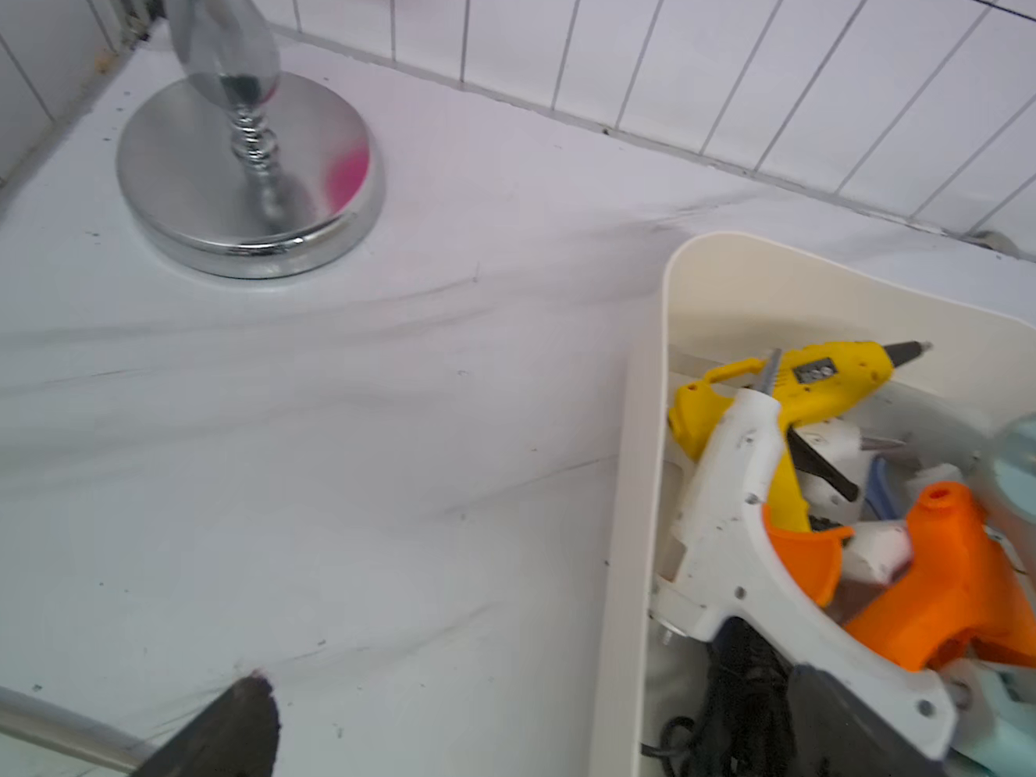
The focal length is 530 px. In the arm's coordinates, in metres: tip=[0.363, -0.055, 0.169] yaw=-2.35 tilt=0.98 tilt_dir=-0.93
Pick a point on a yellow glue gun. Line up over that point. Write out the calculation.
Yellow glue gun: at (830, 373)
Where the gripper would land: (439, 697)
Offset right in the image: about 0.174 m
Offset up in the image: about 0.130 m
Image right, in the arm's axes = (cos(yaw), sin(yaw)) = (cos(-2.35), sin(-2.35)) = (-0.703, -0.711)
Image up, in the arm's axes = (-sin(yaw), cos(yaw)) = (0.711, -0.703)
Move = offset right * image right + offset up * image up = 0.174 * (-0.703, -0.711) + 0.130 * (0.711, -0.703) = (-0.030, -0.215) m
New position = tip + move = (0.363, -0.055) + (-0.030, -0.215) = (0.333, -0.270) m
Length of the move = sqrt((-0.030)^2 + (-0.215)^2) = 0.217 m
Lined up already (within 0.02 m)? 0.217 >= 0.02, so no
